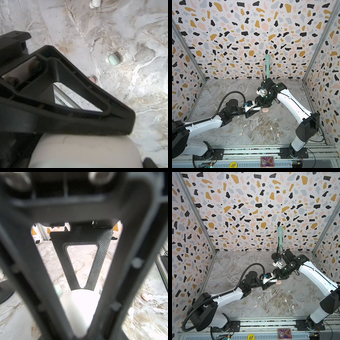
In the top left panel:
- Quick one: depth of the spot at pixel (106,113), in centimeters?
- 9.1 centimeters
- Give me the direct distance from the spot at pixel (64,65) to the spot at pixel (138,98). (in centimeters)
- 23.5 centimeters
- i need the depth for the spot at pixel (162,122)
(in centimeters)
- 30.1 centimeters
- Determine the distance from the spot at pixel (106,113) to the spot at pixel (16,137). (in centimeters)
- 7.1 centimeters
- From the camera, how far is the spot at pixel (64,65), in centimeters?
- 11.4 centimeters
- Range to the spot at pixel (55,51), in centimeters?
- 12.0 centimeters
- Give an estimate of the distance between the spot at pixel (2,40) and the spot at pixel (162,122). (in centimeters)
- 27.8 centimeters
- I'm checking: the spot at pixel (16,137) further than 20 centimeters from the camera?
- No
